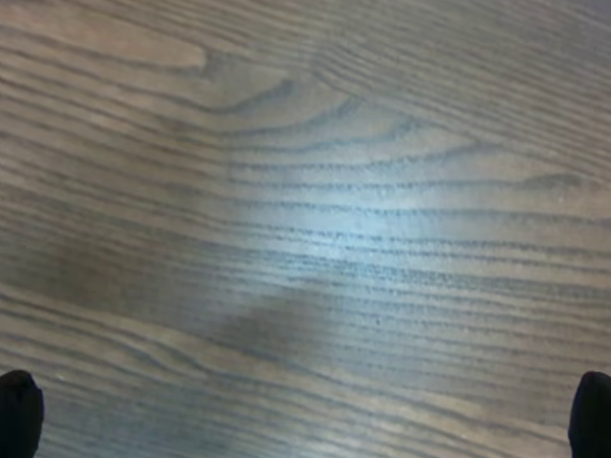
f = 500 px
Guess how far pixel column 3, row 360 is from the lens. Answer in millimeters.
208
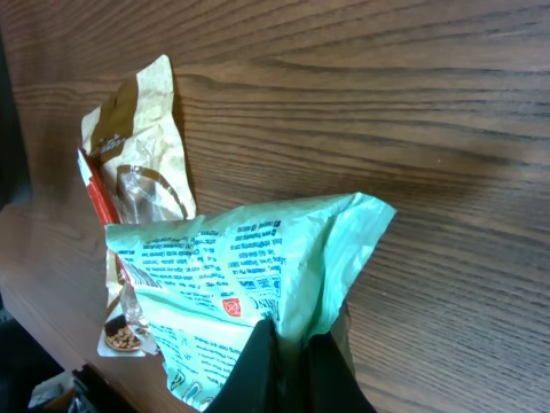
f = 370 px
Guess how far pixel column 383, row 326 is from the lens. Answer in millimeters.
189
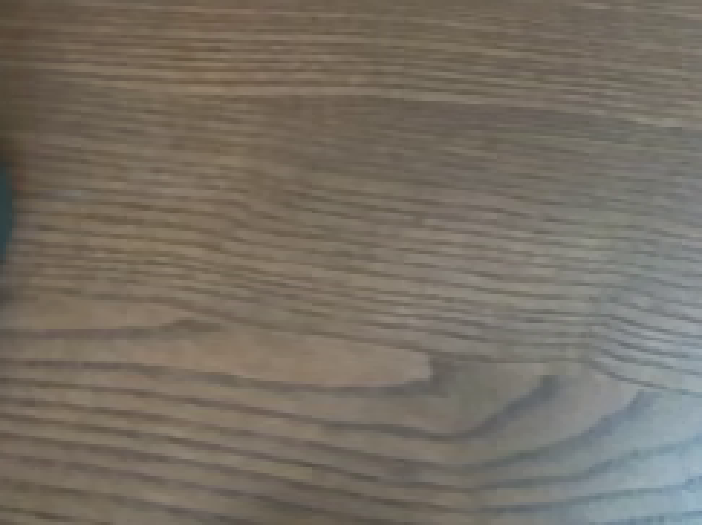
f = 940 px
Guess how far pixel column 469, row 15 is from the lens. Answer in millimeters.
339
